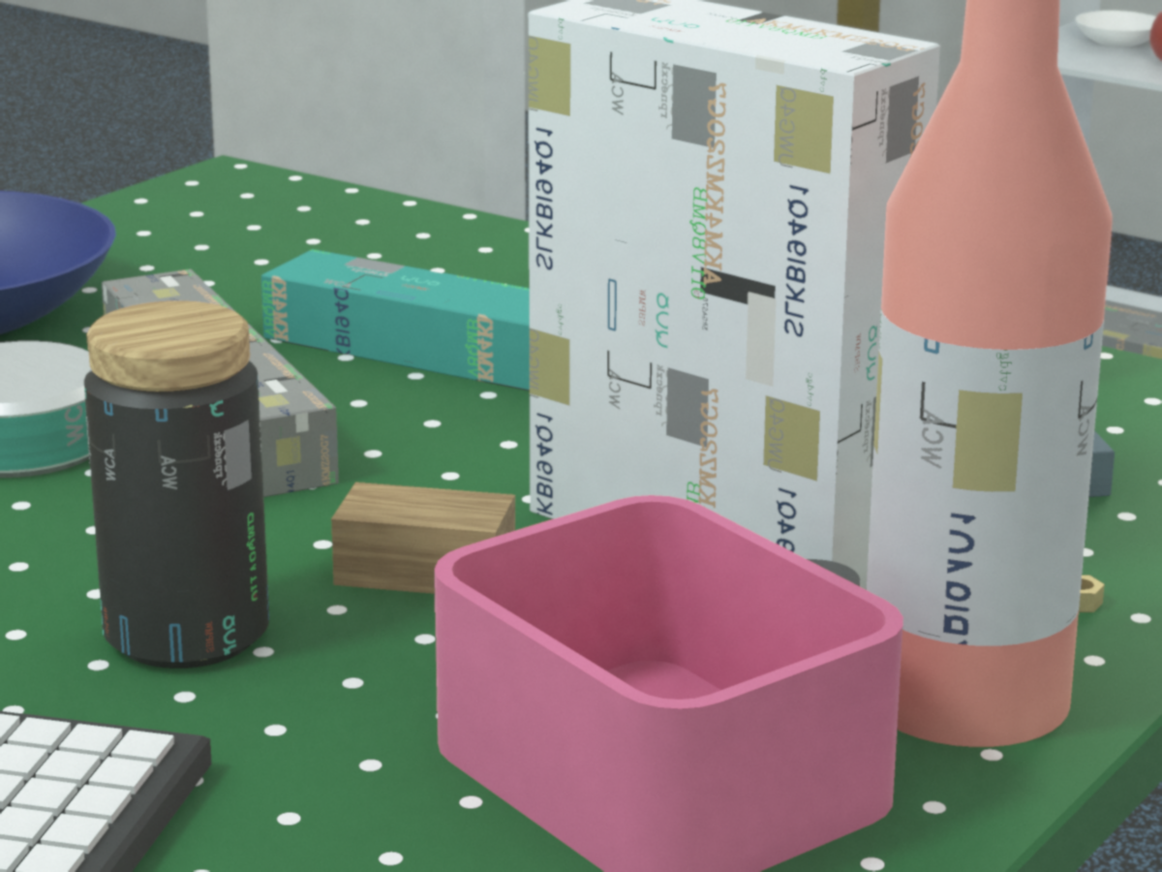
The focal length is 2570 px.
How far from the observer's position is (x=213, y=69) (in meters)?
2.904

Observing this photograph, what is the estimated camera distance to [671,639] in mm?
958

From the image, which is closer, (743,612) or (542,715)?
(542,715)

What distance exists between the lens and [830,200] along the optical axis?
94.7 cm

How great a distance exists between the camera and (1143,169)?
12.681ft

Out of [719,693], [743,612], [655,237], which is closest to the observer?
[719,693]

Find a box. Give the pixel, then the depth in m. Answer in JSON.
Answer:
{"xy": [714, 260], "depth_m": 0.990}

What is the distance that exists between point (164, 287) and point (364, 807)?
0.447 m

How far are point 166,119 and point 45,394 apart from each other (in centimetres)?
344.5

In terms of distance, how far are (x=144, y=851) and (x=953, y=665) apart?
0.285 m

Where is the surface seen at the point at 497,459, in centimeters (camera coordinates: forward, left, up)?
(114.8, 3.7, -1.1)

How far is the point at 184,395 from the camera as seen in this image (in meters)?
0.919

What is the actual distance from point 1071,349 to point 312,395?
38.2 cm

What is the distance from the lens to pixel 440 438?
117.1 centimetres

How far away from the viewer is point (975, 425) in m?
0.864

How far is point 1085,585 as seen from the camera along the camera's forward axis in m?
1.018

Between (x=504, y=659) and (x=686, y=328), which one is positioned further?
(x=686, y=328)

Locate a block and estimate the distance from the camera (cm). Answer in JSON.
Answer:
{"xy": [410, 532], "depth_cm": 101.4}

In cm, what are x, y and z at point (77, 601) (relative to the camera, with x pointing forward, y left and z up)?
(101.5, 19.9, -6.5)
